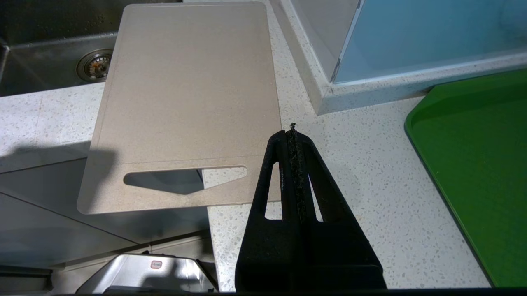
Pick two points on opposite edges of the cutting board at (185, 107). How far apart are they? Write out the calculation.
Real size ≈ 25.5 cm
Edges: (99, 109), (278, 105)
Size in pixels = √((278 − 99)² + (109 − 105)²) = 179 px
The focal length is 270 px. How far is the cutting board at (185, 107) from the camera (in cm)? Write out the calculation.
Distance from the camera = focal length × real size ÷ size in pixels = 270 × 25.5 ÷ 179 = 38.5 cm
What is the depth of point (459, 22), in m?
0.307
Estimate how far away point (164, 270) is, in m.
0.825
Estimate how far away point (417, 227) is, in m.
0.318
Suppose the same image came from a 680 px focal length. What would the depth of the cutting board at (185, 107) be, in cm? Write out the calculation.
Distance from the camera = focal length × real size ÷ size in pixels = 680 × 25.5 ÷ 179 = 96.9 cm
